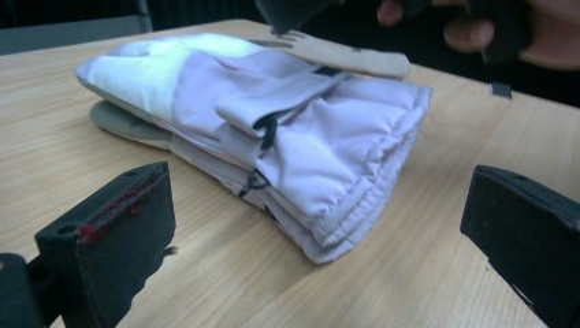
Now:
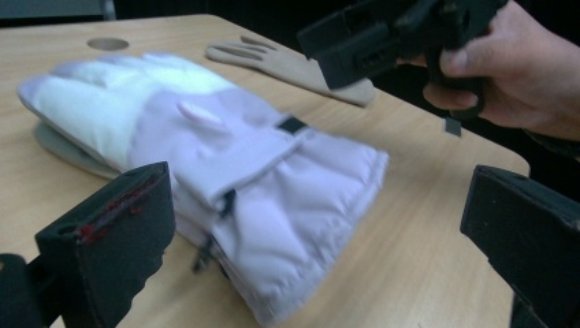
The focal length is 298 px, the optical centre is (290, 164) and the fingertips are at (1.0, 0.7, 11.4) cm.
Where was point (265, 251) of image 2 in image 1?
[310, 172]
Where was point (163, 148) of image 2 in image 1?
[204, 97]
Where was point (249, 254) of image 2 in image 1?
[294, 177]
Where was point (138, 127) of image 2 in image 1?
[180, 80]
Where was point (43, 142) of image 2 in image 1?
[98, 122]
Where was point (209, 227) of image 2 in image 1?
[252, 162]
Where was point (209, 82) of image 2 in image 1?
[244, 47]
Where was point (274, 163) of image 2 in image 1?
[312, 99]
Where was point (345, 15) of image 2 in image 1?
out of view
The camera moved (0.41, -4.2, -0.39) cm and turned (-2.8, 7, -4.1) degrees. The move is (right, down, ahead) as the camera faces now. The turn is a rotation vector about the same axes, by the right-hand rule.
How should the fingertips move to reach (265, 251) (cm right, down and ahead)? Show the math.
In image 1: (310, 172)
Lens distortion: small
Corrected for the turn = (310, 172) rotated by (2.8, -7, 4.1) degrees = (273, 158)
Disparity in y = 158 − 251 = -93 px
Pixels from centre = 158 − 164 = -6 px
Depth = (focal length × move down − pixels from centre × move ahead) ÷ disparity = (298 × (-4.2) − (-6) × (-0.39)) ÷ (-93) = (-1251.6 − 2.34) ÷ (-93) = -1253.94 ÷ (-93) = 13.5 cm
Right of the camera = (x − centre x) × depth ÷ focal length = (265 − 290) × 13.5 ÷ 298 = -1.1 cm
Down from the camera = (y − centre y) × depth ÷ focal length = (251 − 164) × 13.5 ÷ 298 = 3.9 cm
Offset = (right, down, depth) − fingertips = (-1.1, 3.9, 13.5) − (1.0, 0.7, 11.4) = (-2.1, 3.2, 2.1) cm
Between the fingers? no
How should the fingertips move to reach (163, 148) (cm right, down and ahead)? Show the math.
In image 1: (204, 97)
Lens distortion: small
Corrected for the turn = (204, 97) rotated by (2.8, -7, 4.1) degrees = (167, 70)
Disparity in y = 70 − 148 = -78 px
Pixels from centre = 70 − 164 = -94 px
Depth = (focal length × move down − pixels from centre × move ahead) ÷ disparity = (298 × (-4.2) − (-94) × (-0.39)) ÷ (-78) = (-1251.6 − 36.66) ÷ (-78) = -1288.26 ÷ (-78) = 16.5 cm
Right of the camera = (x − centre x) × depth ÷ focal length = (163 − 290) × 16.5 ÷ 298 = -7.0 cm
Down from the camera = (y − centre y) × depth ÷ focal length = (148 − 164) × 16.5 ÷ 298 = -0.9 cm
Offset = (right, down, depth) − fingertips = (-7.0, -0.9, 16.5) − (1.0, 0.7, 11.4) = (-8.0, -1.6, 5.1) cm
Between the fingers? no
